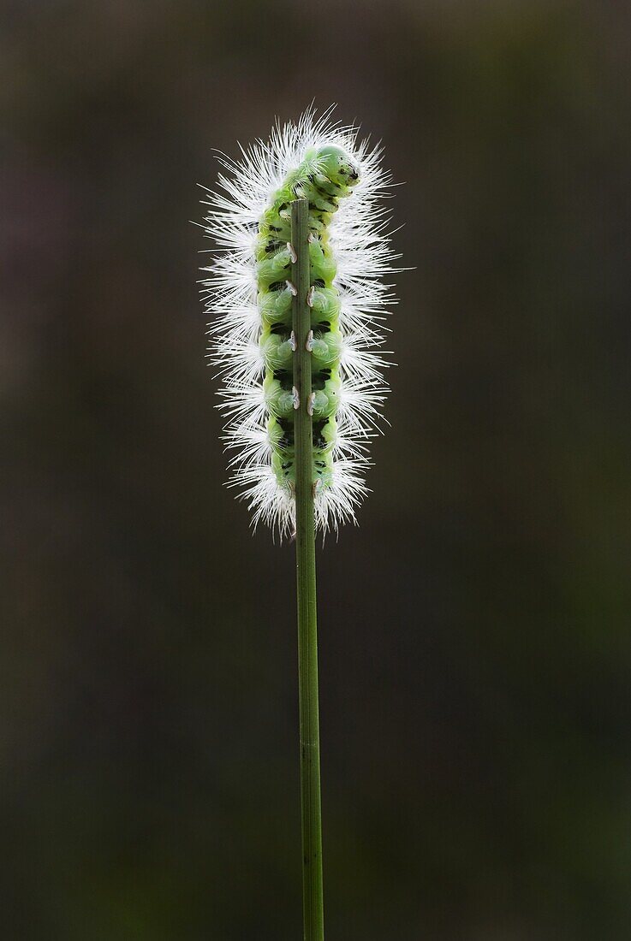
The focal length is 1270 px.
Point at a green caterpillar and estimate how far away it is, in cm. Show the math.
Pixel: (323, 303)
Edge pixels: (292, 489), (309, 150)
Apparent size = √((309 − 292)² + (489 − 150)²) = 339 px
Real size ≈ 3.3 cm
Distance from the camera = focal length × real size / apparent size = 1270 × 3.3 / 339 = 12.4 cm
